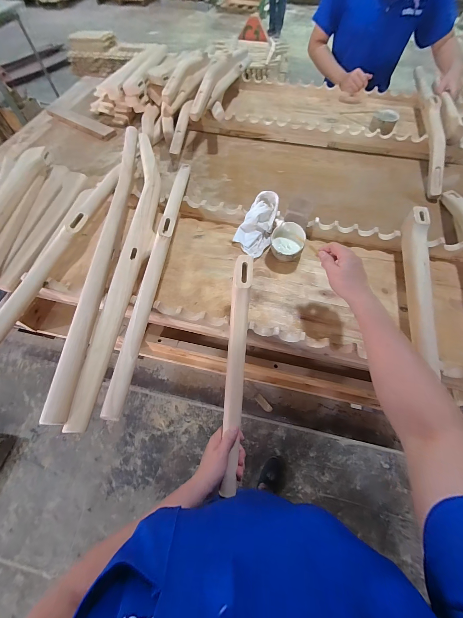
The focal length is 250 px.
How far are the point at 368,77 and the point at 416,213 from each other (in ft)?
2.464

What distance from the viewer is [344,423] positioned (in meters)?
0.625

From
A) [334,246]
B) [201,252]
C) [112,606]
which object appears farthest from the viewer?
[201,252]

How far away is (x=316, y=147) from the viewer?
2.994ft

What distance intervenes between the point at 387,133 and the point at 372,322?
2.794 ft

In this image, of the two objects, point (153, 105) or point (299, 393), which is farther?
point (153, 105)

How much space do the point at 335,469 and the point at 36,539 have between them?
4.359 feet

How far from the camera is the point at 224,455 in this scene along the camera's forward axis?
43.1 cm

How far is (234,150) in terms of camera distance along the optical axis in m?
0.924

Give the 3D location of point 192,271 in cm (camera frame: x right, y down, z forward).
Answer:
(-9.4, -9.0, 61.7)

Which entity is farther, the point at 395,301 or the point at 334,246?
the point at 395,301

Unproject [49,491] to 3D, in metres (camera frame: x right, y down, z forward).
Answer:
(-0.816, 0.818, 1.141)

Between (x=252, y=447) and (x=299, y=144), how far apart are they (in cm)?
134.6

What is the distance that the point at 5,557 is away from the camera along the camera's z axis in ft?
3.353

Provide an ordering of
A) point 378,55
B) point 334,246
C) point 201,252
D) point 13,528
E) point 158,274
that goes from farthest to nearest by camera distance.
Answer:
point 13,528 > point 378,55 > point 201,252 > point 158,274 > point 334,246

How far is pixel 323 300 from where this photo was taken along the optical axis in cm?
58.0

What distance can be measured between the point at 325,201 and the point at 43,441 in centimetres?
162.0

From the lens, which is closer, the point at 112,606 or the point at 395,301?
the point at 112,606

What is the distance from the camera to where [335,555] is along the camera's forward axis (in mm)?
237

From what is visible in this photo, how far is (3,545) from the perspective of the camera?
3.405 feet

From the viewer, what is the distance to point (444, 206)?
0.742 m

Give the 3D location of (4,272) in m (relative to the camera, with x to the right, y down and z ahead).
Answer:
(-0.542, -0.088, 0.607)

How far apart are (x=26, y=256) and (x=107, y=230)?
253 millimetres
